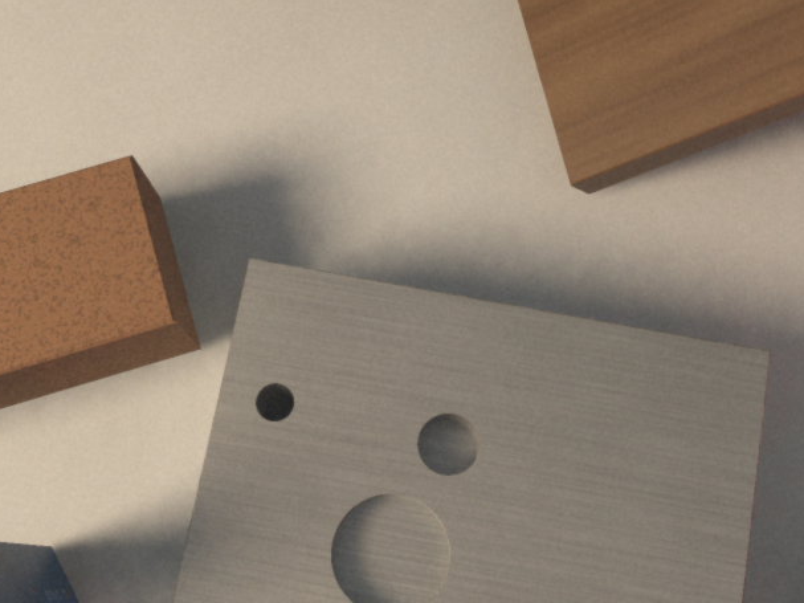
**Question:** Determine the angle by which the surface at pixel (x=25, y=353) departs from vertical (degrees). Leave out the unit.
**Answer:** 90

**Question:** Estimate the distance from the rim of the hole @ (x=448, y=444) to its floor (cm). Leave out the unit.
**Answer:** 1.2

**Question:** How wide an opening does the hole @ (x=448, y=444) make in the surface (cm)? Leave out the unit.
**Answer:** 1.6

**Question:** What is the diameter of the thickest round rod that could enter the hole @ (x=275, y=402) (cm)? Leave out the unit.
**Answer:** 1.0

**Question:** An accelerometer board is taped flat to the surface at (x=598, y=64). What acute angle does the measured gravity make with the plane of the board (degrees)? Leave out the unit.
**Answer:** 60

